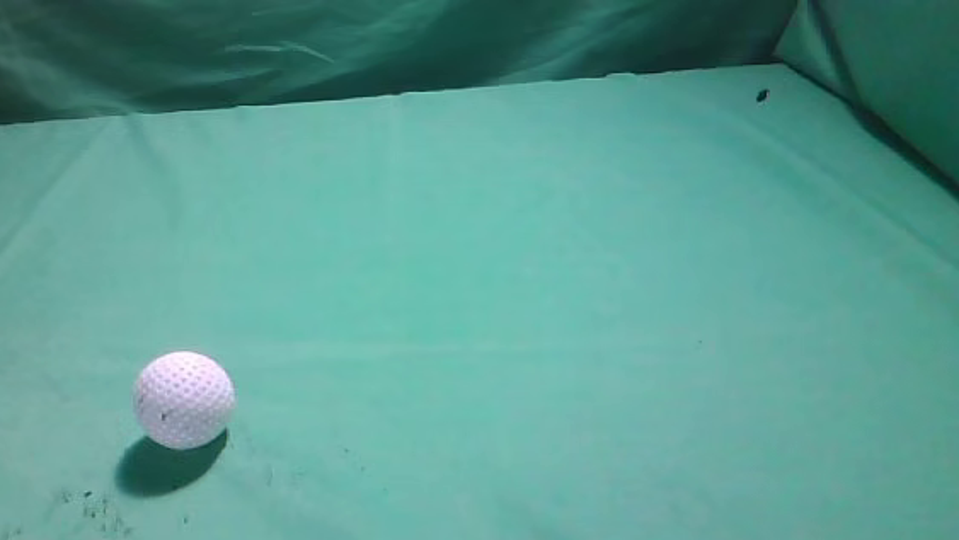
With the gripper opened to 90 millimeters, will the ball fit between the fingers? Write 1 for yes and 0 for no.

1

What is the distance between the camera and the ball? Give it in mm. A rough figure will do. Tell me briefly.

Looks like 322 millimeters.

